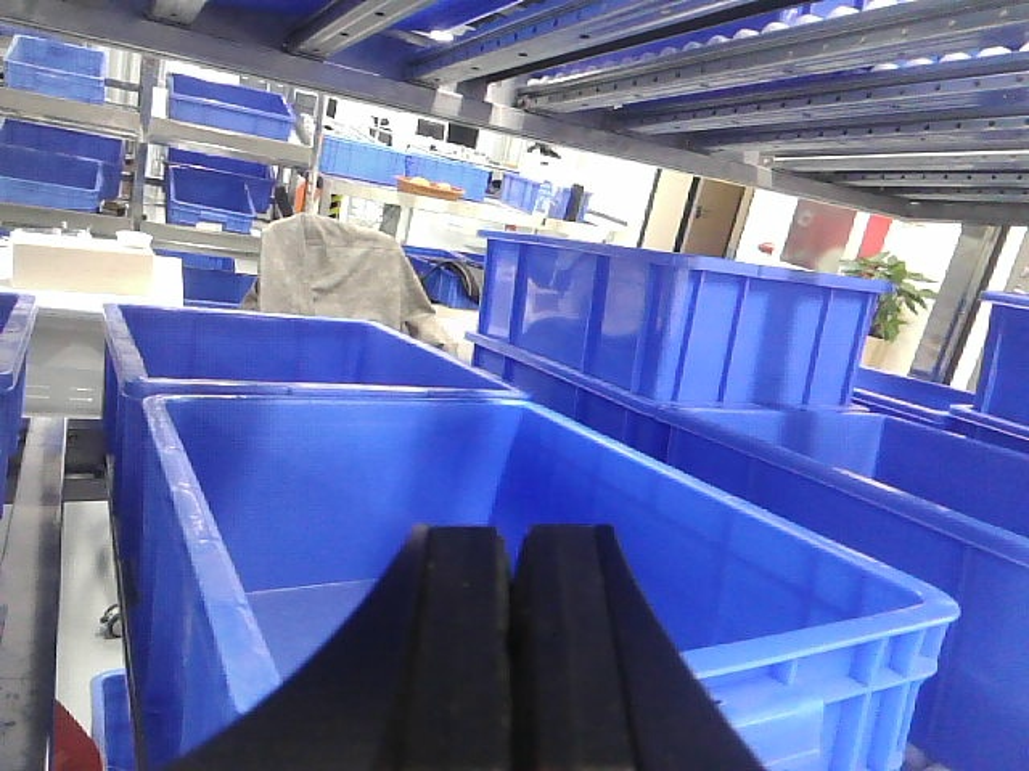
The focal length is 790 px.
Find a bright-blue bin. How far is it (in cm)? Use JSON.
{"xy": [672, 328], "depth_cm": 82.9}
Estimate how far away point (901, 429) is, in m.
0.975
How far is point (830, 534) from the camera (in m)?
0.629
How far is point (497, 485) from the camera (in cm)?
73.2
